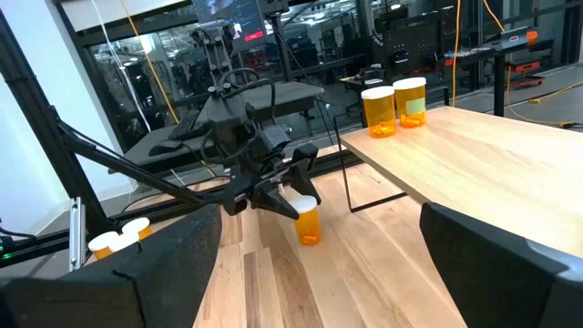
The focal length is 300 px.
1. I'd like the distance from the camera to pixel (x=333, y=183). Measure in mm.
650
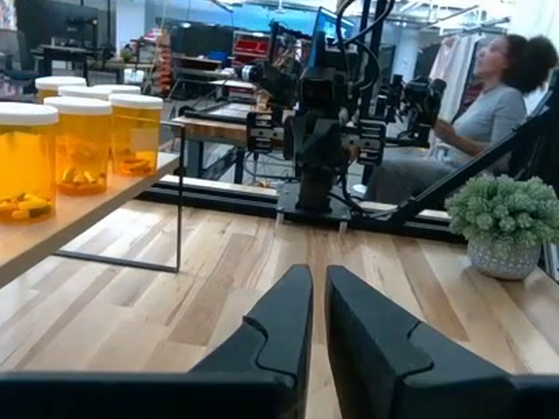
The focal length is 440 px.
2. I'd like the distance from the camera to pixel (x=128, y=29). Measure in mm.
4496
